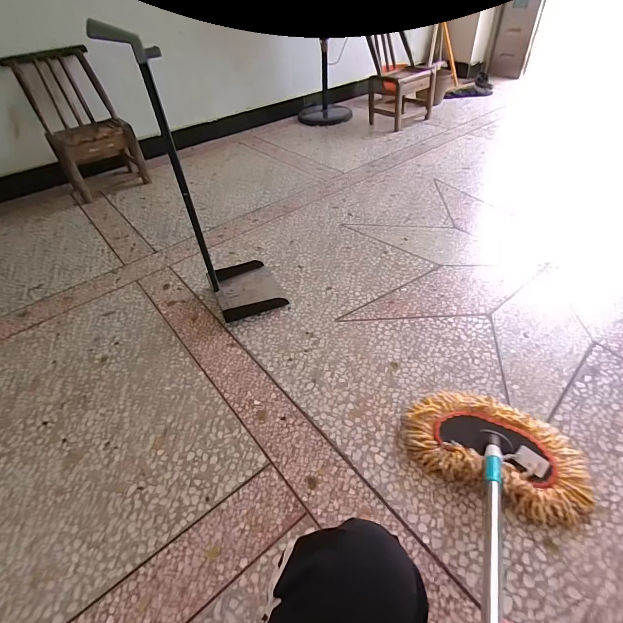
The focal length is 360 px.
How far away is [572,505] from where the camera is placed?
2.474 ft

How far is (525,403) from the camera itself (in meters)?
0.96

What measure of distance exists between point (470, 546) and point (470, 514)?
60mm

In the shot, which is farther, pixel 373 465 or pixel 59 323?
pixel 59 323

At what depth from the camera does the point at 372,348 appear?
112.0cm

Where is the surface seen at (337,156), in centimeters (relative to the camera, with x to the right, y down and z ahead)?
(17.6, -106.9, 249.4)

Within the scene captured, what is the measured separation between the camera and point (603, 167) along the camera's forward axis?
2.02 metres

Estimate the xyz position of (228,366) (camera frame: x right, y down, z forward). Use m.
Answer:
(-0.257, 0.171, 1.113)

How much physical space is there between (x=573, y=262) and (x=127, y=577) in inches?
67.89

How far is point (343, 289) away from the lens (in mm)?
1346

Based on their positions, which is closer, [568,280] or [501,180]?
[568,280]

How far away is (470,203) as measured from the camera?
1.82m

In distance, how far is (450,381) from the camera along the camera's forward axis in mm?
1019

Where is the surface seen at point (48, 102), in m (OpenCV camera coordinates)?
(-1.548, -1.232, 2.129)

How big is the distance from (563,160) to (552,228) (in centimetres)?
91.1

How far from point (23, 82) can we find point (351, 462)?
8.756 ft

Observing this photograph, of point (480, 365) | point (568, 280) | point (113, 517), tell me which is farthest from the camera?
point (568, 280)

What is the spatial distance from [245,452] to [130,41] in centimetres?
97.6

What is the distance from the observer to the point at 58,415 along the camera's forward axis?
1.08 m

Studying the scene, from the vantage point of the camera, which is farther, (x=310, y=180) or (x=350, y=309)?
(x=310, y=180)

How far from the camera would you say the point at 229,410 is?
3.263ft

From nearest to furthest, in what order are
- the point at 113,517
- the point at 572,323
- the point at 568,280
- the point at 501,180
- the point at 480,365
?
the point at 113,517 < the point at 480,365 < the point at 572,323 < the point at 568,280 < the point at 501,180

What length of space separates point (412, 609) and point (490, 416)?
63.2 centimetres
